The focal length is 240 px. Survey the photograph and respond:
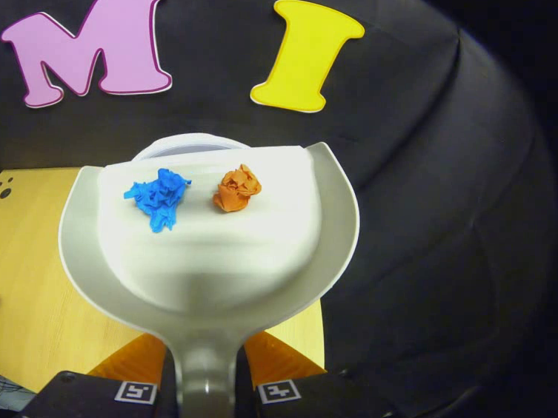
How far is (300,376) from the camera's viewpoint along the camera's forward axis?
7.8cm

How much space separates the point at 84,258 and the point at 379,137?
666mm

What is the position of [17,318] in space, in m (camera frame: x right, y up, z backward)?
(-0.469, -0.245, -0.183)

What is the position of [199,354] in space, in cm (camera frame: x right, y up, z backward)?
(-3.3, -8.2, -9.2)

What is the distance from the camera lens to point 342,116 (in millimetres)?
500

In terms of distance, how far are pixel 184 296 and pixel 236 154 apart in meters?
0.129

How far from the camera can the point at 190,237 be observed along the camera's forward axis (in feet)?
0.511

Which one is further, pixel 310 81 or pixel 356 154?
pixel 356 154

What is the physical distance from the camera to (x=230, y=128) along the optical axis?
0.492 meters

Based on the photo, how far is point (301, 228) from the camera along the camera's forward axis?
6.64 inches

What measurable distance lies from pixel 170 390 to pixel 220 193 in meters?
0.144

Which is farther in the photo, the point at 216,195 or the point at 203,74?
the point at 203,74

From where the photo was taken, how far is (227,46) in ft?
0.981

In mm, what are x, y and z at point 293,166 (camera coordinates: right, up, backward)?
(13, 38, -190)

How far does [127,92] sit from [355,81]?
44.6 centimetres

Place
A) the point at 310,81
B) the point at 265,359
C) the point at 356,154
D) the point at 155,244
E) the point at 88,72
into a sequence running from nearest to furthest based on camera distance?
the point at 265,359 → the point at 155,244 → the point at 88,72 → the point at 310,81 → the point at 356,154

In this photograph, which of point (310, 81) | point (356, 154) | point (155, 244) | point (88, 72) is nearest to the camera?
point (155, 244)

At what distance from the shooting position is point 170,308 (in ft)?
0.419

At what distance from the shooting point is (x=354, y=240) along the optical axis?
12.8 cm

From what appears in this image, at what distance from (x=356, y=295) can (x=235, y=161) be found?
0.736 m

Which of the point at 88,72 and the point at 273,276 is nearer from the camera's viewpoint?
the point at 273,276

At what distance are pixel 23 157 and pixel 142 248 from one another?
0.662 meters

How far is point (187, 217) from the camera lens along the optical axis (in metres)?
0.161
